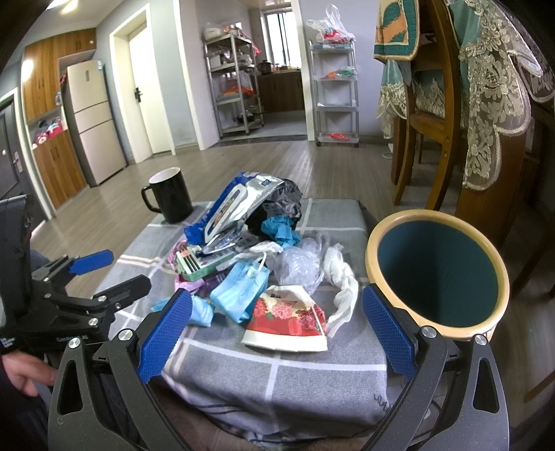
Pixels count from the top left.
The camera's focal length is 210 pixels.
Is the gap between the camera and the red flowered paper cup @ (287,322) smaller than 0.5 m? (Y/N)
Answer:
Y.
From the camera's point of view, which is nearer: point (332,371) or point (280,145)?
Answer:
Point (332,371).
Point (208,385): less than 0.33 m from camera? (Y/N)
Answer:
Y.
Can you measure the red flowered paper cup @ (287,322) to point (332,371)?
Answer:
0.078 m.
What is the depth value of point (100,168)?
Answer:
1.921 m.
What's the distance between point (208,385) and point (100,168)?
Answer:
2.938 m.
